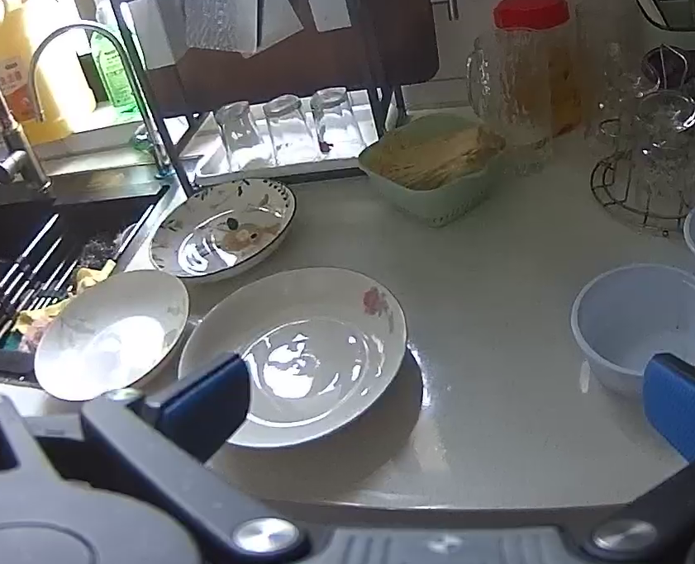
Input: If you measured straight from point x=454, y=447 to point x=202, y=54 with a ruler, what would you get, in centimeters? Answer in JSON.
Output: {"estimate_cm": 58.9}
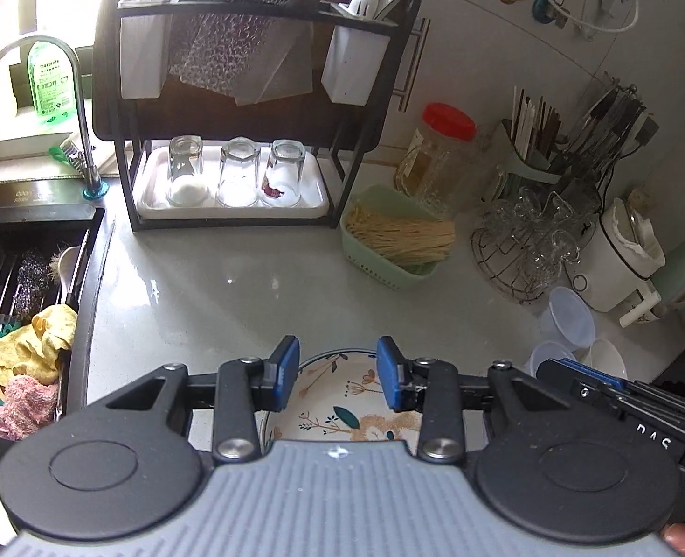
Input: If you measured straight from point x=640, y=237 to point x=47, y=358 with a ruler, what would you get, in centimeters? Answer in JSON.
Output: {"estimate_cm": 91.3}
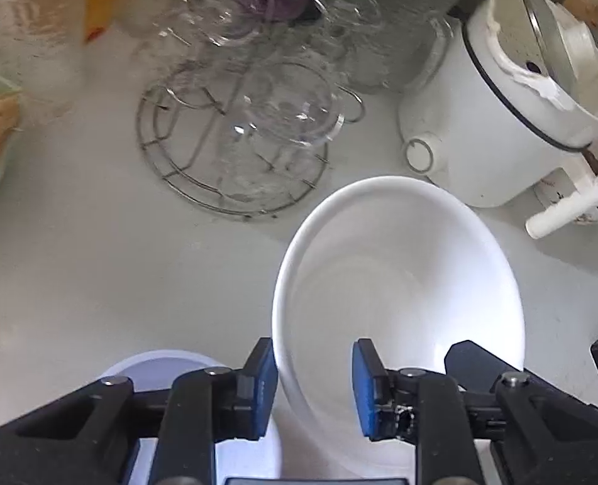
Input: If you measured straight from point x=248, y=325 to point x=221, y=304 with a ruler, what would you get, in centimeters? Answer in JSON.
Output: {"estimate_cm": 2.5}
